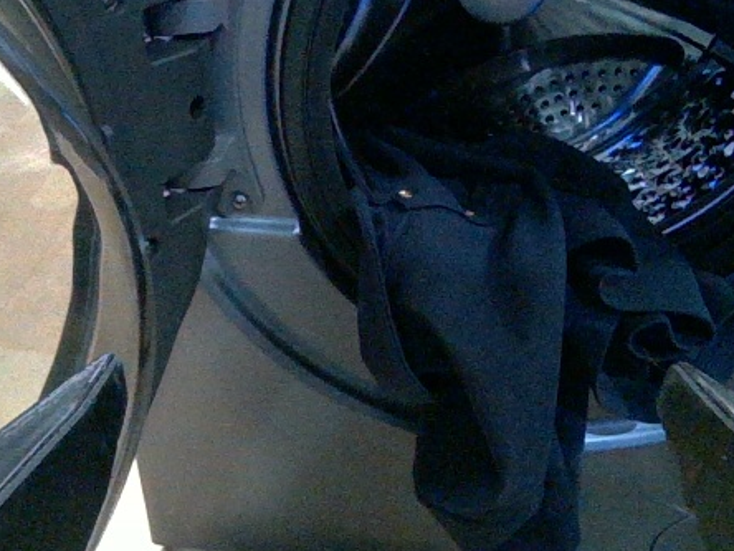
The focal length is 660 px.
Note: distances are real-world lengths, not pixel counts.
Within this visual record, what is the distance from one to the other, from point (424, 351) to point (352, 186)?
0.113m

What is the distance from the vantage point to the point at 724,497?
0.291 ft

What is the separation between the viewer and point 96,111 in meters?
0.255

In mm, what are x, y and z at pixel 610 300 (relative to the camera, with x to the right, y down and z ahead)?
(144, 15, 402)

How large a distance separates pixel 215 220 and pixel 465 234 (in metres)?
0.156

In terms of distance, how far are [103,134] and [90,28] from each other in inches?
1.69

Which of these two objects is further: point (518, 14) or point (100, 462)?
point (518, 14)

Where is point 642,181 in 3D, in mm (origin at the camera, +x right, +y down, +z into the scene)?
(273, -94, 671)

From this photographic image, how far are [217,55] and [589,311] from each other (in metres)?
0.263

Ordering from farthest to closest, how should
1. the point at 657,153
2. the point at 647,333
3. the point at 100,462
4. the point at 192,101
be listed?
1. the point at 657,153
2. the point at 647,333
3. the point at 192,101
4. the point at 100,462

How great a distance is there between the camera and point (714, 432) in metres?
0.089

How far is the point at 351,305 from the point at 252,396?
4.43 inches

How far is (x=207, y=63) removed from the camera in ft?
1.076

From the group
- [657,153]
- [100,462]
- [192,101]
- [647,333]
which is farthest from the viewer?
[657,153]

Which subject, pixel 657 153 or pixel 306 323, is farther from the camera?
pixel 657 153

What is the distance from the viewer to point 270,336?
45.6cm

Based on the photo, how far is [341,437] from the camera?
51.3 cm

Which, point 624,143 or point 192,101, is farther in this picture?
point 624,143

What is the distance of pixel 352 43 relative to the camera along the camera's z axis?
0.731 metres

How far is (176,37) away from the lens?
1.006 ft

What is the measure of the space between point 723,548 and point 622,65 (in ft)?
2.607

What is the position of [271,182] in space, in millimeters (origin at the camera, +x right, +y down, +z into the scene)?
(-58, -56, 395)

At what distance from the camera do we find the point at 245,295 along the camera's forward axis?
0.437 meters
